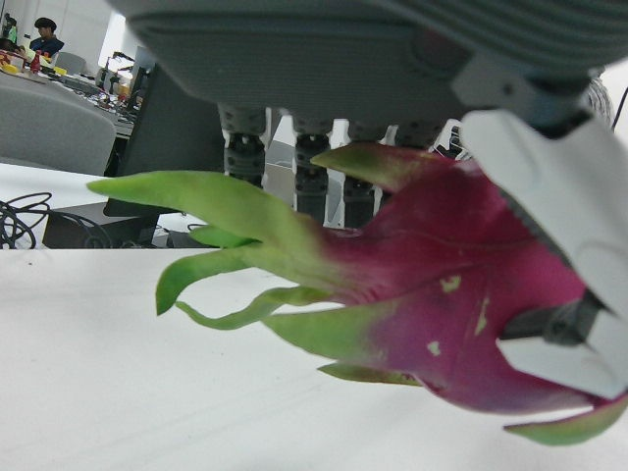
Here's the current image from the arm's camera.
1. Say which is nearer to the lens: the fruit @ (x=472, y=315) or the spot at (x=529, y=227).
spot at (x=529, y=227)
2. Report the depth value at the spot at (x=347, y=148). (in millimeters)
146
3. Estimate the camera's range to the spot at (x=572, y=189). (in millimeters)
75
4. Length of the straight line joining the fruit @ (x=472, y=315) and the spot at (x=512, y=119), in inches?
2.4
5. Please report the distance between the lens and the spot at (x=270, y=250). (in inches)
5.7
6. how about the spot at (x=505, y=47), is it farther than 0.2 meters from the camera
no
